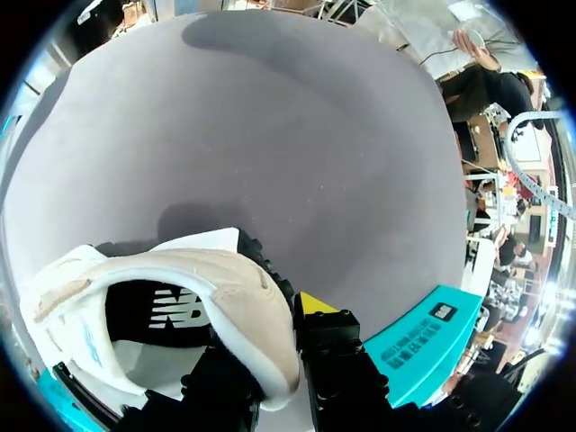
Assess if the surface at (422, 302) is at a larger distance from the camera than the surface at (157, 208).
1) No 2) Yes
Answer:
2)
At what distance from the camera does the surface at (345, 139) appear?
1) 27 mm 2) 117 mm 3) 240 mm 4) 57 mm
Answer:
3)
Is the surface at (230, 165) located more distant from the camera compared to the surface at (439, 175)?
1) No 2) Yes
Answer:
1)
